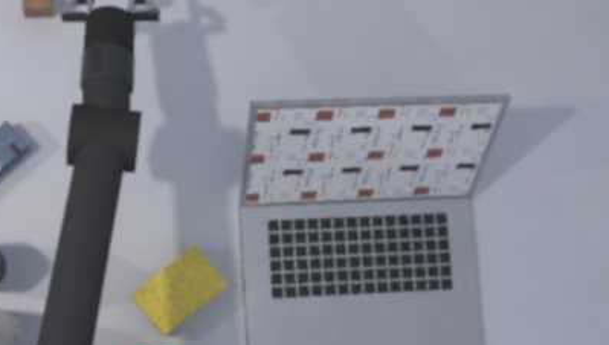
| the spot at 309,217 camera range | 1.50 meters |
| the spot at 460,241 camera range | 1.53 meters |
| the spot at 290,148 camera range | 1.40 meters |
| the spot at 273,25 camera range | 1.55 meters |
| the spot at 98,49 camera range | 1.27 meters |
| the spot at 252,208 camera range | 1.48 meters |
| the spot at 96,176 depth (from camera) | 1.18 meters |
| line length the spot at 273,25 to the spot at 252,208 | 0.28 meters |
